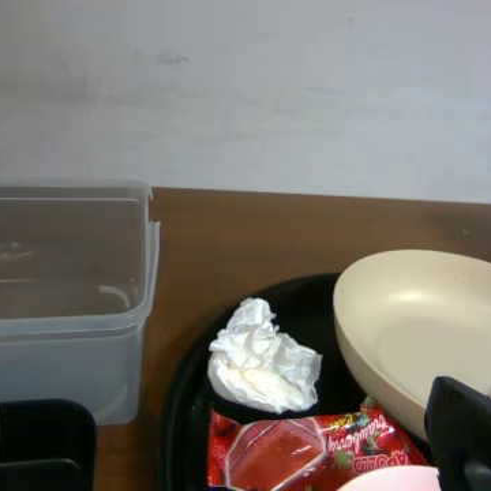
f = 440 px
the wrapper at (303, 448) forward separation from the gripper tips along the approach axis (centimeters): 9.7
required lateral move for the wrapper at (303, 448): right
